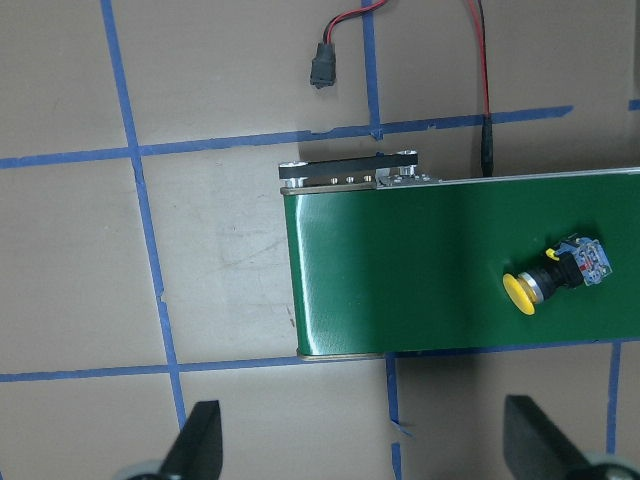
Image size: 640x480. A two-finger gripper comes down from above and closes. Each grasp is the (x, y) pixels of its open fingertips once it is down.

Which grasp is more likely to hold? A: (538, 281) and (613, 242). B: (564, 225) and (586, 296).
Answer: B

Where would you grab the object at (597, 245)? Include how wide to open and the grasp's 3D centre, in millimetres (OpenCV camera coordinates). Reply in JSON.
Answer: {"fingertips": [[547, 238], [592, 294]], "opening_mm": 65, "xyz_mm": [210, 21, 394]}

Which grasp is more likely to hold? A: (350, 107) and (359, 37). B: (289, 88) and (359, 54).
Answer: B

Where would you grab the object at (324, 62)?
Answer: [[300, 65], [346, 65]]

